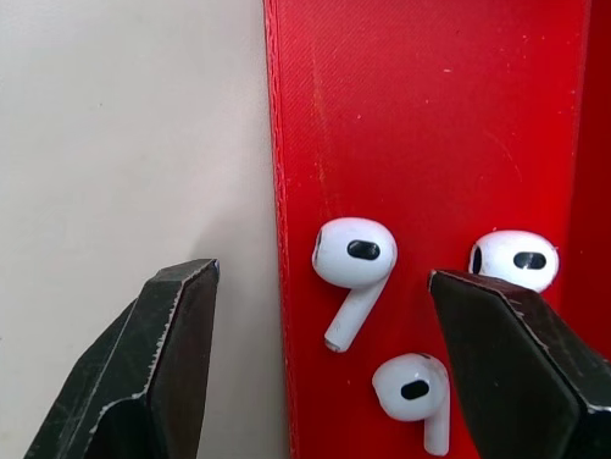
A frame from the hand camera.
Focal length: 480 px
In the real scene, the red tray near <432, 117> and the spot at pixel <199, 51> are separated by 2.1 inches, point to point.
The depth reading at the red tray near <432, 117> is 4.4 inches.
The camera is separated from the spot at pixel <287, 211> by 4.3 inches.
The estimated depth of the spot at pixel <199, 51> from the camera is 4.1 inches.
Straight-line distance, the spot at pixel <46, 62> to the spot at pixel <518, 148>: 4.2 inches.
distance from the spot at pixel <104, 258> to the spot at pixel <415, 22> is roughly 3.4 inches
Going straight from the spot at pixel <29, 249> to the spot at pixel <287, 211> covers 2.3 inches.
